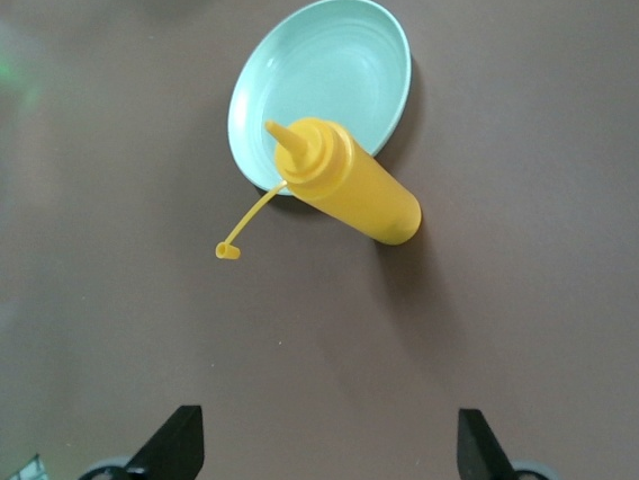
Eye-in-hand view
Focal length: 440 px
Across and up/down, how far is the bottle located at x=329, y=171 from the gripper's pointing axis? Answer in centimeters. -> left: 0.6 cm / up: 9.7 cm
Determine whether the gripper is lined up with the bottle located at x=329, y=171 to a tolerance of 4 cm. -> no
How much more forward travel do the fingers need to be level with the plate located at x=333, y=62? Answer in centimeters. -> 28.9 cm
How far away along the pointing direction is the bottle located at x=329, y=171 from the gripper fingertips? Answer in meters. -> 0.077 m
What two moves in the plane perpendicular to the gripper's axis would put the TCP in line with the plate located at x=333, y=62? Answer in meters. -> left: 0.015 m / up: 0.220 m
